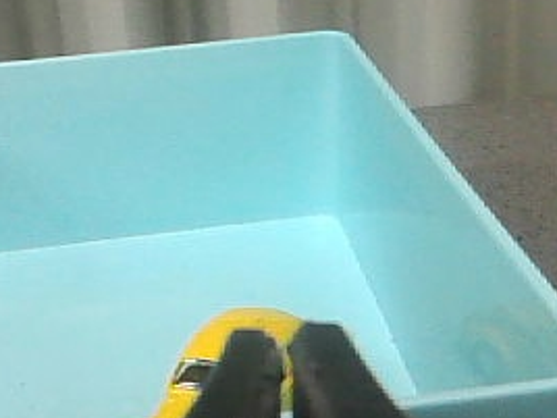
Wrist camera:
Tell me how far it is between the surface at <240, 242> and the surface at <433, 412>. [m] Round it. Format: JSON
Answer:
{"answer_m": 0.30}
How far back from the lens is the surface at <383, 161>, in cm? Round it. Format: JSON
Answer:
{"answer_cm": 44}
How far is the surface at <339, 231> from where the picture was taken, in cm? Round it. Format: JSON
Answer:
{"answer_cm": 53}
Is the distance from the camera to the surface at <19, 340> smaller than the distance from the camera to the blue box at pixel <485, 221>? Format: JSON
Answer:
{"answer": false}
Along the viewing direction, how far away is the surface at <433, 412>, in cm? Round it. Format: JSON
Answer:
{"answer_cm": 23}
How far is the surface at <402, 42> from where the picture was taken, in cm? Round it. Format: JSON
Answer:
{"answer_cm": 72}
